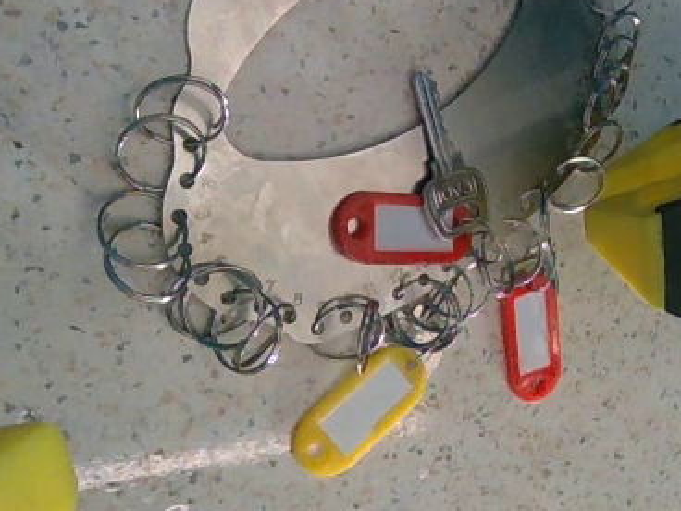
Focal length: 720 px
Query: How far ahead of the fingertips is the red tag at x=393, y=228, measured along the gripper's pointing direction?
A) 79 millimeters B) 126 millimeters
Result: B
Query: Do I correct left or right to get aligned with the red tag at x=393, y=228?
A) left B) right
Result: A
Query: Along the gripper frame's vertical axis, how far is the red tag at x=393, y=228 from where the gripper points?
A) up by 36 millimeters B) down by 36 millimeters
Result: B
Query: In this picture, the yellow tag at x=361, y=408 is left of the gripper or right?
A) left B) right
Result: A
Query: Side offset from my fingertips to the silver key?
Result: Right by 9 millimeters.
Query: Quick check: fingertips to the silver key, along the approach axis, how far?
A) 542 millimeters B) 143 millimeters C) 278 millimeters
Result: B
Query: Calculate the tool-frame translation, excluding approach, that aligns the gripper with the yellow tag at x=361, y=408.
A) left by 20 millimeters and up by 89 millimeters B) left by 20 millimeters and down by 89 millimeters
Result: B
